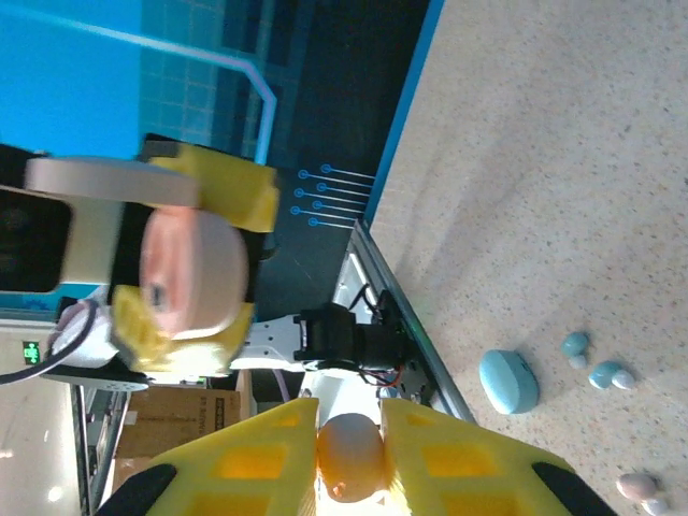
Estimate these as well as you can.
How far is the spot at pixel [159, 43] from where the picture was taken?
617 mm
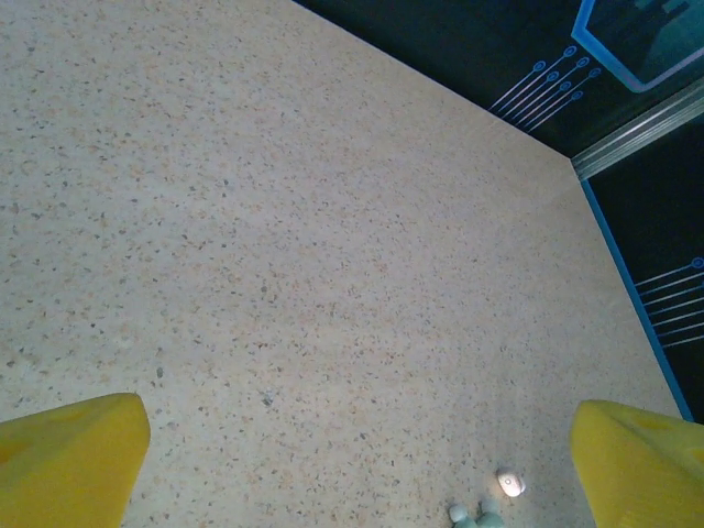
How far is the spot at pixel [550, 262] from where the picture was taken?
566 mm
